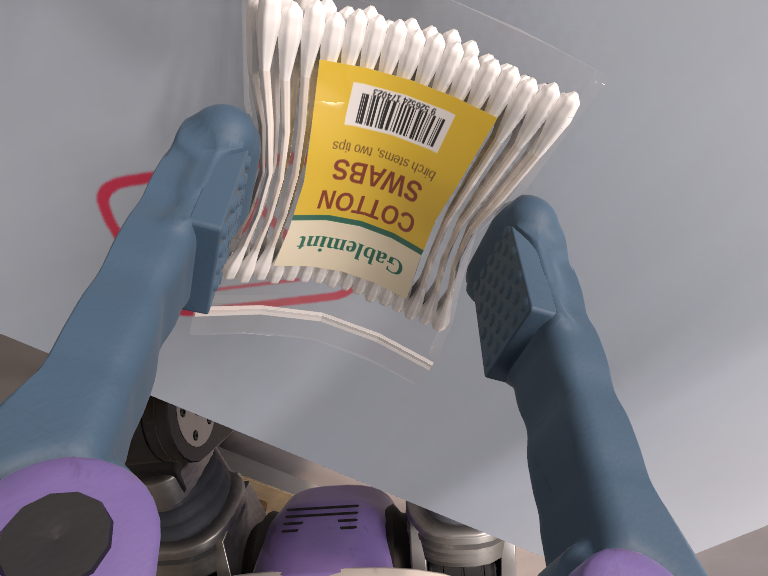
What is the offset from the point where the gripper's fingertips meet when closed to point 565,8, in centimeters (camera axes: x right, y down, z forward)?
(5.0, -5.4, 1.0)

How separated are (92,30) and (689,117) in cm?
16.9

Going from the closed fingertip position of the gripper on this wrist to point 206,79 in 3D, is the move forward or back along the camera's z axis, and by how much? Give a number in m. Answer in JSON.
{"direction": "forward", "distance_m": 0.023}

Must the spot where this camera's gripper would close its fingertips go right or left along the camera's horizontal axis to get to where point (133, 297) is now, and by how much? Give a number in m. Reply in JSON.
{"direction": "left", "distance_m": 0.033}

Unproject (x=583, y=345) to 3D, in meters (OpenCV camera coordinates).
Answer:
(0.037, 0.011, 0.103)

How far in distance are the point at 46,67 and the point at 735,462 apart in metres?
0.334

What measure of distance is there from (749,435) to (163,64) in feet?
0.958

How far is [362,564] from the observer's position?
2.051ft

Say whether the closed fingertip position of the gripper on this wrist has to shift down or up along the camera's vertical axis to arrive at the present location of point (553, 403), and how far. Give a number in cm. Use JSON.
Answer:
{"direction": "down", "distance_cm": 4.0}

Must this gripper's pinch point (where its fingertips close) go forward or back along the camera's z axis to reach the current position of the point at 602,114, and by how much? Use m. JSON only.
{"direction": "forward", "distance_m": 0.029}

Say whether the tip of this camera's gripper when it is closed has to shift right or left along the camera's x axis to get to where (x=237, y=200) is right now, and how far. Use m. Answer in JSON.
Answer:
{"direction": "left", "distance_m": 0.026}

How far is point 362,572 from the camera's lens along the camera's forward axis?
60.8 centimetres

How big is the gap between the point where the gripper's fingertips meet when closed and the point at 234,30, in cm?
6.4

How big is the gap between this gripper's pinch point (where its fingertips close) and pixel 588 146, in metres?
0.078

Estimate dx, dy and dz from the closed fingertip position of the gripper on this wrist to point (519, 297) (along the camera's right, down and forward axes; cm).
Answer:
(3.0, 2.1, -2.3)

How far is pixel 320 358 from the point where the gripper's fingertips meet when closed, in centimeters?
11.1

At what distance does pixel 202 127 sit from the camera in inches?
4.41

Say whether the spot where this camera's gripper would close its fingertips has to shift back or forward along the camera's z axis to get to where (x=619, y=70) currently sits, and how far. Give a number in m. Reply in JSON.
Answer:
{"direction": "forward", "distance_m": 0.020}

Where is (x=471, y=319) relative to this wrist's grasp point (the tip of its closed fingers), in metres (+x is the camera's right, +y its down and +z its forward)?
(0.037, 0.031, 0.082)

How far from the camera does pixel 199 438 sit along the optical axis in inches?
25.42
